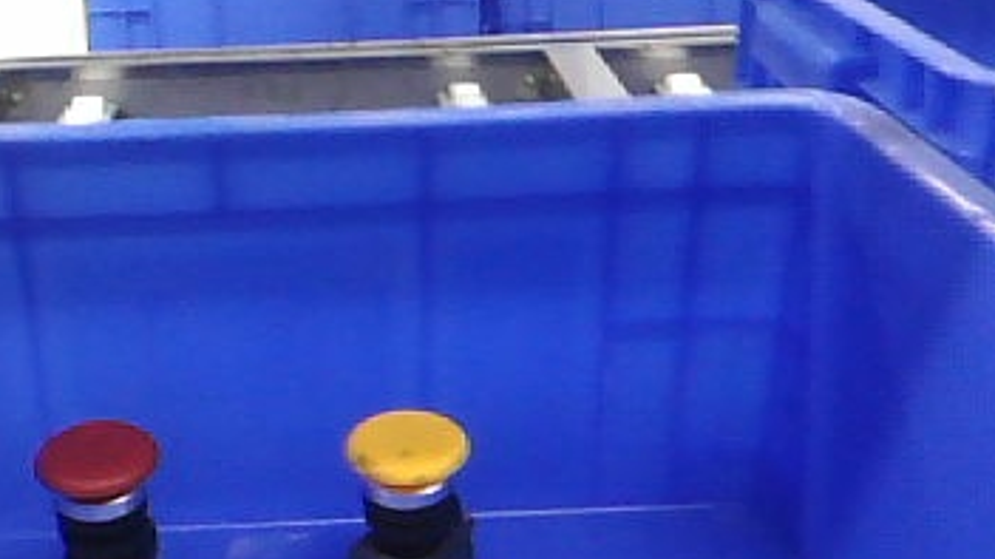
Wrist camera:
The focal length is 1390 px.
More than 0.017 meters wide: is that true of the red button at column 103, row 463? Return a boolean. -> true
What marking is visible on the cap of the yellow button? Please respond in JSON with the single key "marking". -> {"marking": "dark smudges"}
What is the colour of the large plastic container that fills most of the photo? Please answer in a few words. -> Bright blue
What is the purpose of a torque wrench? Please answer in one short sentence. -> A torque wrench is used to tighten a fastener to a specified torque.
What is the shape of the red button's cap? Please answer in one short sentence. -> The red cap is a round, slightly domed disc.
